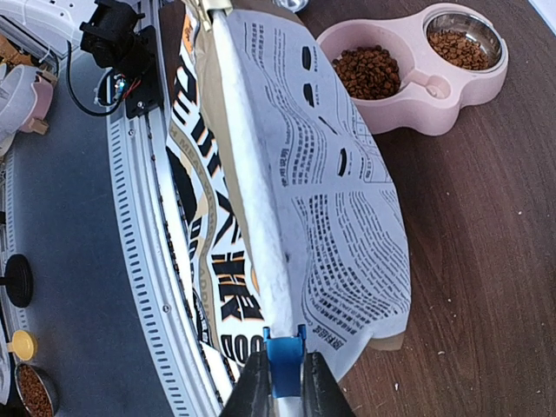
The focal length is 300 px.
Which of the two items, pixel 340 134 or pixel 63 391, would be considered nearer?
pixel 340 134

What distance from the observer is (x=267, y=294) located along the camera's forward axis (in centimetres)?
9.4

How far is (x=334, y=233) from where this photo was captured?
17.3 centimetres

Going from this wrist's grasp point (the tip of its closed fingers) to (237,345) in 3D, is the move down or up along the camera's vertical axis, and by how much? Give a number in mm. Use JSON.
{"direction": "down", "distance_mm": 27}

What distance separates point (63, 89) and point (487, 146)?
0.779 meters

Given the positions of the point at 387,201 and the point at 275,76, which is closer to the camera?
the point at 275,76

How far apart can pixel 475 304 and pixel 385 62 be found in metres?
0.326

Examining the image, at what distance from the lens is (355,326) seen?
13.7cm

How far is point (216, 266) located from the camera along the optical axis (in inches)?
6.81

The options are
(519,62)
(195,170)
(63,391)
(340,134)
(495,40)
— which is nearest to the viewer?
(340,134)

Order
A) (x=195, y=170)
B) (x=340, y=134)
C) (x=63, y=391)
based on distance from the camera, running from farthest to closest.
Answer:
(x=63, y=391), (x=195, y=170), (x=340, y=134)

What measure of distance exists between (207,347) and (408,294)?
286 millimetres

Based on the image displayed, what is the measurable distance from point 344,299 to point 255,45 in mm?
156

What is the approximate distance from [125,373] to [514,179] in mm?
625

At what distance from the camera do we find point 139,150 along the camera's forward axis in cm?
41.1

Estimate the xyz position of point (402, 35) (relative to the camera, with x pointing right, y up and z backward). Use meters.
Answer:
(0.153, 0.218, -0.312)

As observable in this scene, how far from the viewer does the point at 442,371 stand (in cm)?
28.9

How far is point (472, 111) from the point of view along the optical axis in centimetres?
33.1

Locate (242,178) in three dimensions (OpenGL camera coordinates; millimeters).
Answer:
(-13, 9, -98)

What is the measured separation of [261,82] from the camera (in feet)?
0.491

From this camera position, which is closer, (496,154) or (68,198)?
(496,154)

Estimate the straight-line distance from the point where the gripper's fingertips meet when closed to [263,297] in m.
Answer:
0.026

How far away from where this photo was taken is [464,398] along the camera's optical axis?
0.275 metres

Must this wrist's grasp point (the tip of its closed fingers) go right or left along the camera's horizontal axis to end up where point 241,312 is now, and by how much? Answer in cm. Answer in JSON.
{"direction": "left", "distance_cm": 2.5}

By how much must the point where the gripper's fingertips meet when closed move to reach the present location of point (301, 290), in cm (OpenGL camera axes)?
(0.8, 1.2, -5.1)

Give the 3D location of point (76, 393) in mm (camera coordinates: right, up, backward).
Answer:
(-373, -340, -368)

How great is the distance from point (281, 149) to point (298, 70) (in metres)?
0.078
